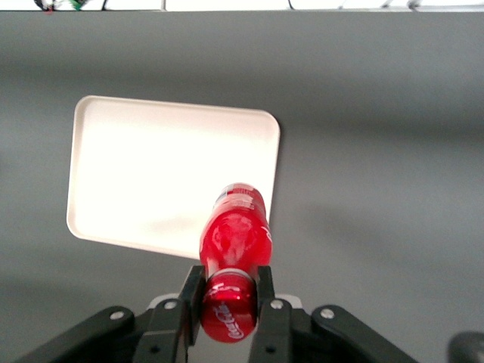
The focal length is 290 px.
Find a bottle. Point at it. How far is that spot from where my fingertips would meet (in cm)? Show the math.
Where the fingertips would meet: at (227, 282), depth ≈ 15.5 cm
Bottle: at (236, 242), depth ≈ 17.4 cm
Forward = object depth - fingertip depth = 17.4 - 15.5 = 1.9 cm
Right of the fingertips ≈ 0.4 cm
Down from the fingertips ≈ -1.7 cm
Straight-line distance = sqrt(forward^2 + right^2 + down^2) = sqrt(1.9^2 + 0.4^2 + (-1.7)^2) = 2.6 cm
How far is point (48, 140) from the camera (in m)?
0.553
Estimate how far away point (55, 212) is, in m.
0.559
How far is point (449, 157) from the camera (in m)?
0.461
